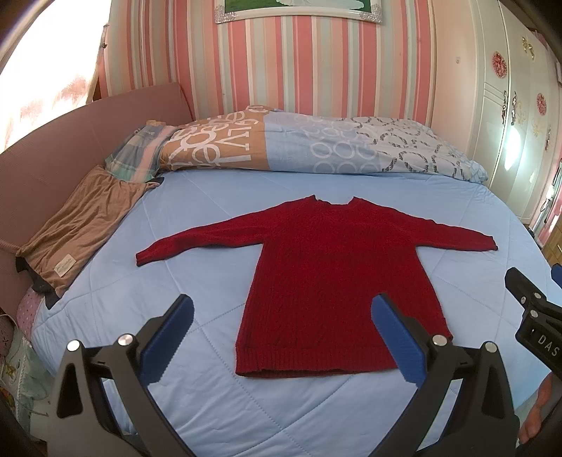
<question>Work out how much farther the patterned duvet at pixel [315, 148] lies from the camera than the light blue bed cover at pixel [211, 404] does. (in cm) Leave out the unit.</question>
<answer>60.5</answer>
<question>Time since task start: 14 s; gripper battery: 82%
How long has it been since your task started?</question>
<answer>It has been 14 s since the task started.</answer>
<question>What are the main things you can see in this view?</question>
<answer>bed, red sweater, patterned bedding, brown cloth, striped wall, wardrobe</answer>
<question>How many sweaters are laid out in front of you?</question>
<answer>one</answer>
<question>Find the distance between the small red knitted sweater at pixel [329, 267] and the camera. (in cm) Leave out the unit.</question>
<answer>47.7</answer>
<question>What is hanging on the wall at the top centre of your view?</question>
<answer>a framed picture</answer>
